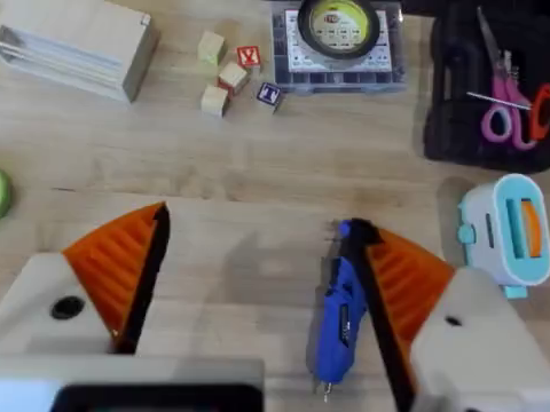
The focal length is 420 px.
What depth would a depth sensor at the camera report for the spot at column 167, row 267? Measure in millimeters. A rough figure will do. Number only.
545

From this vantage point, how far off is the blue screwdriver at column 343, row 315? Measure in millimeters. A rough figure will do. Number only.
520

Estimate how far from the lens the spot at column 364, row 330 is. Measure in millimeters. A rough figure will do. Number only.
564

Taking 800mm as the threshold, is the spot at column 367, row 112 beyond it from the camera? Answer yes or no.
No.

So how far is the spot at column 547, row 143 from the blue screwdriver at column 343, row 315? Measure in millimeters. A rough figure will do. Number only.
355

